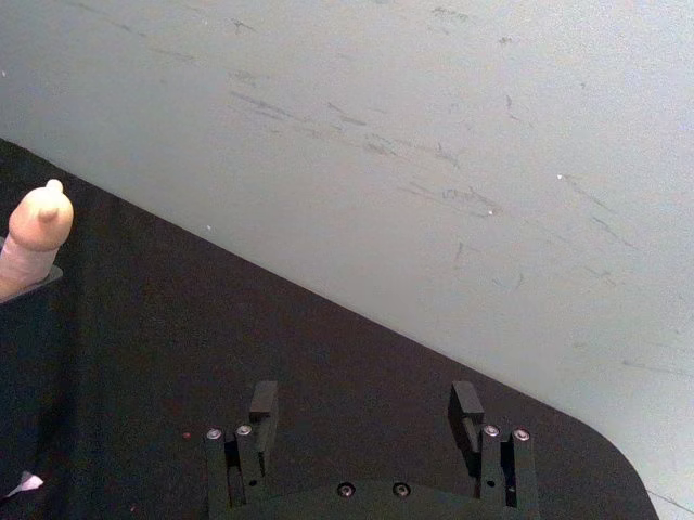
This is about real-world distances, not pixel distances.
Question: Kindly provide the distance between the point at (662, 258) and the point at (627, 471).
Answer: About 0.191 m.

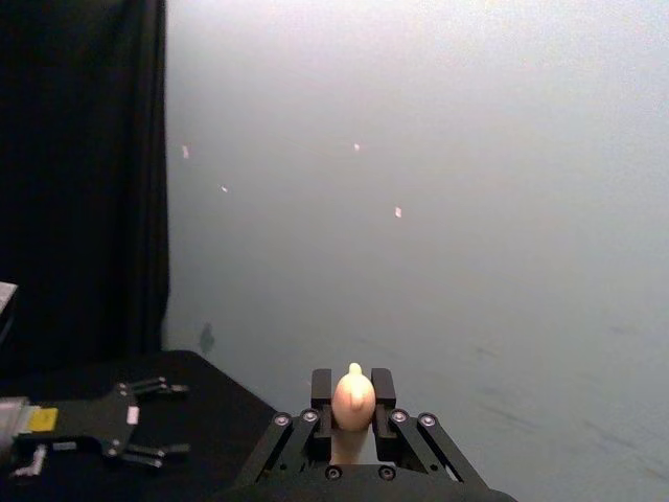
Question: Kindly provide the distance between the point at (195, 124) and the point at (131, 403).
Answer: About 0.645 m.

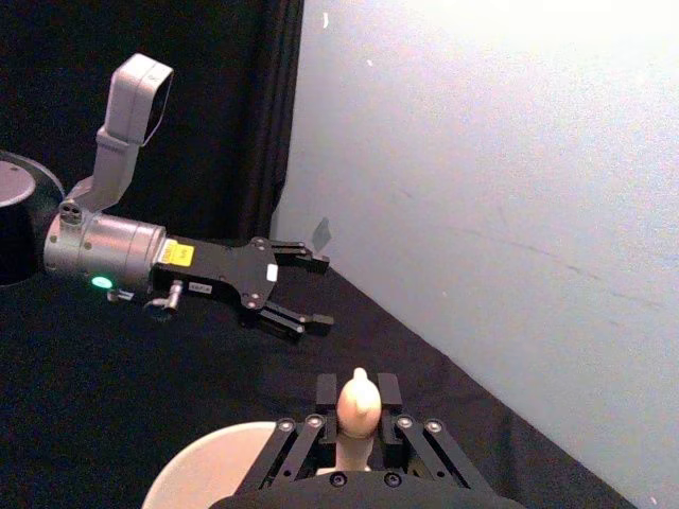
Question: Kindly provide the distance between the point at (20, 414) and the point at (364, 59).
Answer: About 0.674 m.

